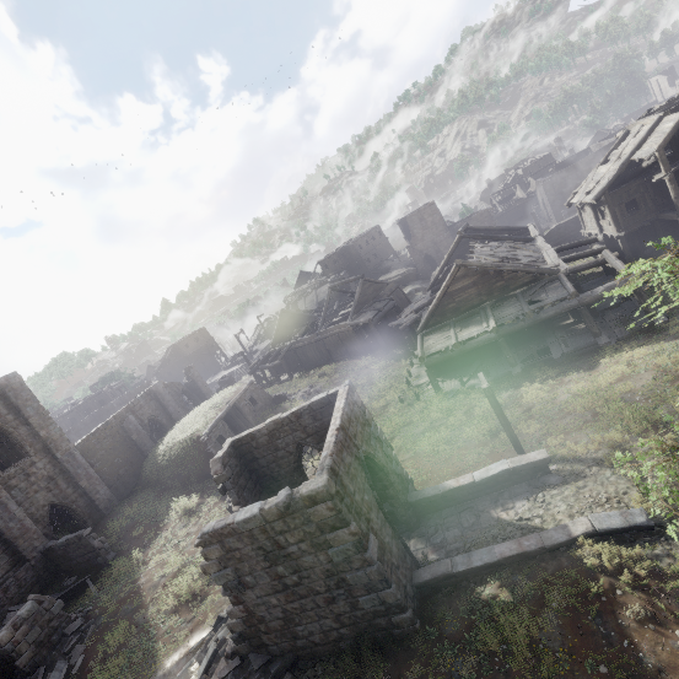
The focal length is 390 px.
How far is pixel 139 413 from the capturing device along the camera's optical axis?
3123 cm

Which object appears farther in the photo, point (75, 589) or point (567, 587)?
point (75, 589)

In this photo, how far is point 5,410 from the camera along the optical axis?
74.3 ft

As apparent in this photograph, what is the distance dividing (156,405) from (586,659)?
32.7m

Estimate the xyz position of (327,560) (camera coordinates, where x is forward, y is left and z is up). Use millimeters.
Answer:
(9979, 329, -5609)

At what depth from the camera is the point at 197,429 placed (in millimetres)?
25777

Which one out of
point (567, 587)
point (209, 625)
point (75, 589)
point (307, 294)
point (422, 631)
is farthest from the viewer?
point (307, 294)

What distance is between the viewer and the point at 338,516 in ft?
31.1

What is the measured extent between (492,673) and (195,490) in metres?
20.2

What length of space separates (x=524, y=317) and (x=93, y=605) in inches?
1005

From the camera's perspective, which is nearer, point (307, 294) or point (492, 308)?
point (492, 308)

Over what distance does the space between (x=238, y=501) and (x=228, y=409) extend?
1412 cm

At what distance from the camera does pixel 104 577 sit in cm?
1930

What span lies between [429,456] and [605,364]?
9314mm

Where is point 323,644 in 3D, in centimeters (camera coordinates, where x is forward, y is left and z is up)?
(1095, 46, -848)

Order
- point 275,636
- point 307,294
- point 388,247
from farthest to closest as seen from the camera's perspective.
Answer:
point 388,247, point 307,294, point 275,636

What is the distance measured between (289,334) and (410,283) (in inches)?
797

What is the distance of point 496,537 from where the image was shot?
464 inches

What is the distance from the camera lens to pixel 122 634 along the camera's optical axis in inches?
602

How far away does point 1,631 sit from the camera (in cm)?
1418

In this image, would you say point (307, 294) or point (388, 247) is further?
point (388, 247)

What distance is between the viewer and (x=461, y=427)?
774 inches

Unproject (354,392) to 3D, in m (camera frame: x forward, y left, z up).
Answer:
(14.62, -0.52, -1.97)
